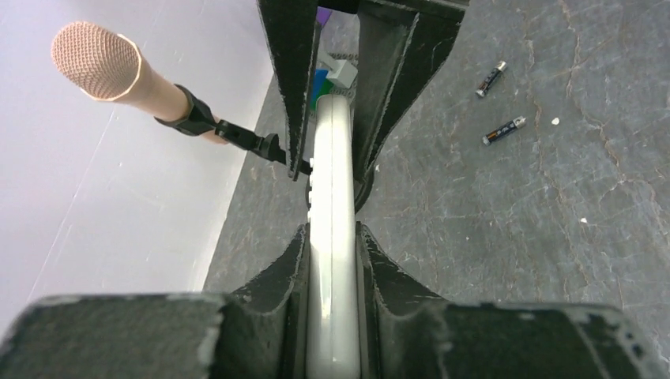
The spot at pixel (x=112, y=250) and the spot at pixel (x=192, y=121): which one is nearer to the camera?
Answer:
the spot at pixel (x=192, y=121)
How far does the spot at pixel (x=558, y=73) sit from the spot at pixel (x=540, y=231)? (Unit: cm) Round it.
Answer:
around 16 centimeters
How far into the scene is the spot at pixel (x=558, y=73), counting from the camera? (Unit: cm) Round it.
Answer:
around 33 centimeters
How much distance separates the camera from the spot at pixel (x=149, y=246)? (Unit: cm) Round it.
Answer:
around 59 centimeters
I'd like the distance from the camera to the spot at pixel (x=493, y=233). (Unit: cm) Round it.
Answer:
around 32 centimeters
For this image, determine the depth of the spot at pixel (x=540, y=231). (Unit: cm) Round it.
Answer:
around 29 centimeters
Would you say the spot at pixel (x=362, y=251) lies more than 6 centimeters from where the camera is?
Answer:
yes
Please compute the straight-line distance between the spot at pixel (x=112, y=250) and the spot at pixel (x=362, y=251). (Unit: cm) Round it.
Answer:
around 58 centimeters
